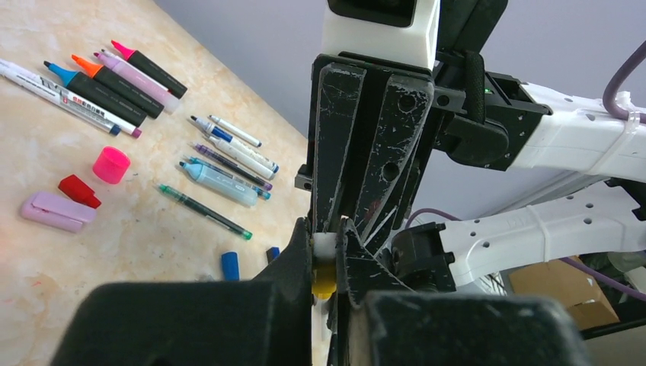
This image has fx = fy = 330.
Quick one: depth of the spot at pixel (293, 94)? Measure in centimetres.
Looks like 63.6 cm.
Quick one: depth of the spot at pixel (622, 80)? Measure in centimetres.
Looks like 22.1 cm.
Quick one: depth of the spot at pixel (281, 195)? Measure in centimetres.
Looks like 48.7 cm.
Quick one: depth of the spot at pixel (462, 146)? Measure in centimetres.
Looks like 24.6 cm.
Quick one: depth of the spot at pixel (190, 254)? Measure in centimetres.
Looks like 33.6 cm.
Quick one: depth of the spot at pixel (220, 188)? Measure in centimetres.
Looks like 40.0 cm.
